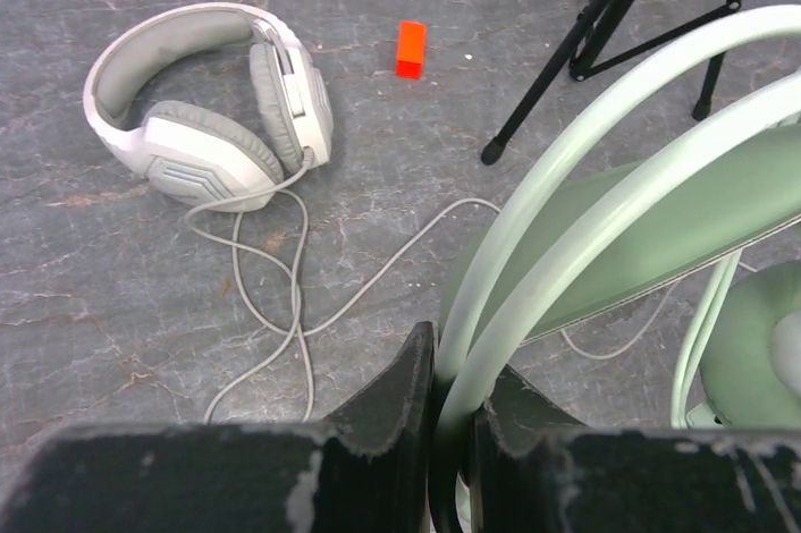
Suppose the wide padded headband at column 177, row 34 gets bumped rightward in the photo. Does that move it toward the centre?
yes
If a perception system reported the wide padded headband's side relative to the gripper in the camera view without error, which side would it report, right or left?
left
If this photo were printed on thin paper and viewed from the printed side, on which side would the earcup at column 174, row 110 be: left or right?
left
